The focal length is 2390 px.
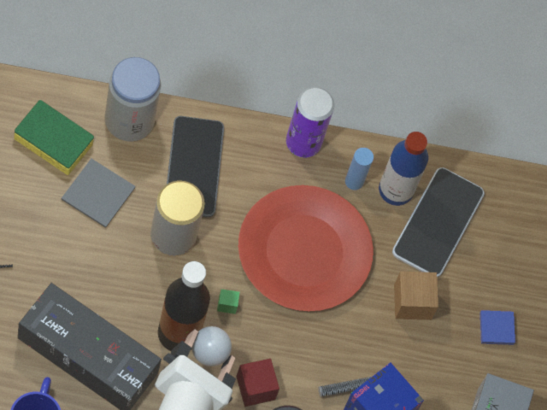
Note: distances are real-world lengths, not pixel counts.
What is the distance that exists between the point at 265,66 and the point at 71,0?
15.44 inches

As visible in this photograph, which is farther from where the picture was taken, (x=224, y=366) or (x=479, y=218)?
(x=479, y=218)

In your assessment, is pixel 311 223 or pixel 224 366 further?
pixel 311 223

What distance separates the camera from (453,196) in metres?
3.456

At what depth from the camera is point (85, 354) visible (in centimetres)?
323.5

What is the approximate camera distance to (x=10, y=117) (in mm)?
3429

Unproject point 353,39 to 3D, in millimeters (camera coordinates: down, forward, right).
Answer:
(-319, 4606, 154)

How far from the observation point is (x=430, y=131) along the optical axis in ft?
14.919

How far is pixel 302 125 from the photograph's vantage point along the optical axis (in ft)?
11.054

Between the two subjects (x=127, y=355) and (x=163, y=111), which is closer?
(x=127, y=355)

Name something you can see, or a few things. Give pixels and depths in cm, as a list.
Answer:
- phone (197,156): 343.1 cm
- jar (132,99): 331.1 cm

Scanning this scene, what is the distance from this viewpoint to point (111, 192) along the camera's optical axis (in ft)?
11.138

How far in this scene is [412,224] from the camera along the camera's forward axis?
343.1cm

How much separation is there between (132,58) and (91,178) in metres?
0.190

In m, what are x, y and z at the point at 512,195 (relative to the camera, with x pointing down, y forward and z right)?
(-0.014, 3.478, 0.348)

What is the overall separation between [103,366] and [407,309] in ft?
1.439

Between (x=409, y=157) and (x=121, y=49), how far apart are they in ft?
4.345

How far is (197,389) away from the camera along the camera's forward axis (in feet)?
10.145
